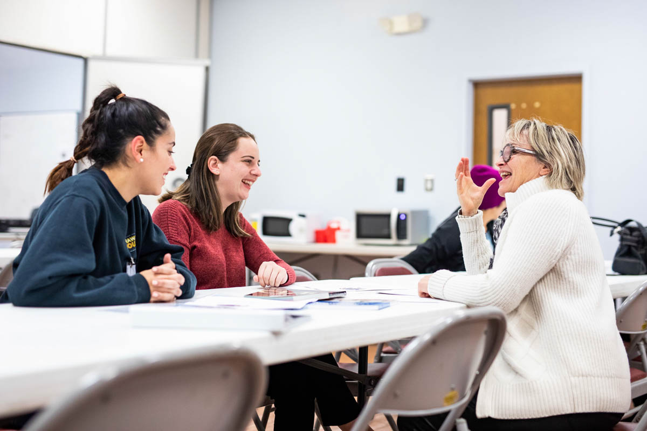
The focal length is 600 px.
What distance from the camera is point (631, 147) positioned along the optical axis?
14.4 ft

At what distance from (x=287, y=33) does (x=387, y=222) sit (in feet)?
7.05

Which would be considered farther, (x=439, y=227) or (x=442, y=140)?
(x=442, y=140)

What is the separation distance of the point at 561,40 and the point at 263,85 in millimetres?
2615

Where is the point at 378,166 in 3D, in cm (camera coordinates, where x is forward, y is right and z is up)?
(519, 47, 42)

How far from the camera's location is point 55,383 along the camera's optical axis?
73 centimetres

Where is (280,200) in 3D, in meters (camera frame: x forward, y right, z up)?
(5.60, -0.40, 0.14)

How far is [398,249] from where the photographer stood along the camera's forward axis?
4344 mm

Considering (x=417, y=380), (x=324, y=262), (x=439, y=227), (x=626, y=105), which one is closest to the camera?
(x=417, y=380)

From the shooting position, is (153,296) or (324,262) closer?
(153,296)

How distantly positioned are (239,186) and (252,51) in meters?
4.01

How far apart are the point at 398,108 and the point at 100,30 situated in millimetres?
2683

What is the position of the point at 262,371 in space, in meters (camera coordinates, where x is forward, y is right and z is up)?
(0.77, -0.08, -0.20)

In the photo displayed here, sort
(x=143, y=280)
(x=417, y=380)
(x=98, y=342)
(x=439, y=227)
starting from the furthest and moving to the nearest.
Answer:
(x=439, y=227) → (x=143, y=280) → (x=417, y=380) → (x=98, y=342)

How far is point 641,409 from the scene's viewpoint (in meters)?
1.58

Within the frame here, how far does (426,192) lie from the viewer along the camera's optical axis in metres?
4.99

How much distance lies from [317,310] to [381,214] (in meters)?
3.45

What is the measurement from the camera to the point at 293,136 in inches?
219

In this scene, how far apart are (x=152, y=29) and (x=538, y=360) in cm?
509

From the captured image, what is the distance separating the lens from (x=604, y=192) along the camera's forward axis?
14.6 ft

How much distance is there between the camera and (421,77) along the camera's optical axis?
5051mm

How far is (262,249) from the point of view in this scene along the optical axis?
2.13 m

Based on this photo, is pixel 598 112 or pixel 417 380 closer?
pixel 417 380
